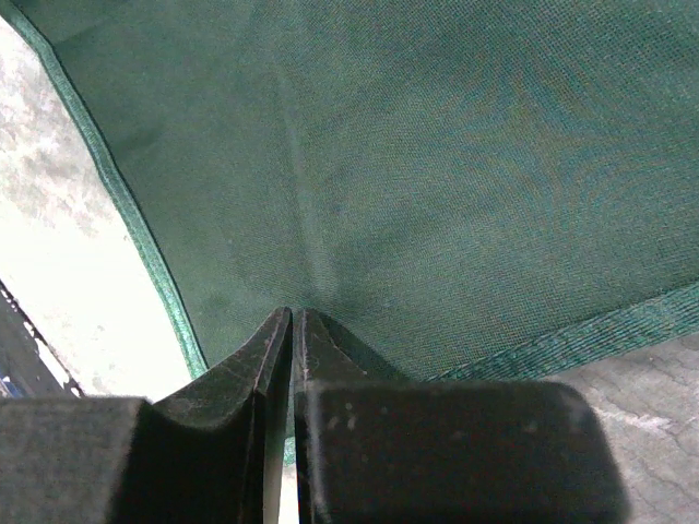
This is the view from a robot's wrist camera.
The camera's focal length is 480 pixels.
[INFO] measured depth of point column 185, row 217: 166 mm
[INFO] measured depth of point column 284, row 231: 147 mm
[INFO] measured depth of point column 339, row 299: 142 mm
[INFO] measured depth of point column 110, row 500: 29 mm
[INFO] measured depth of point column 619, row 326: 109 mm
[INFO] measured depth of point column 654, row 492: 115 mm
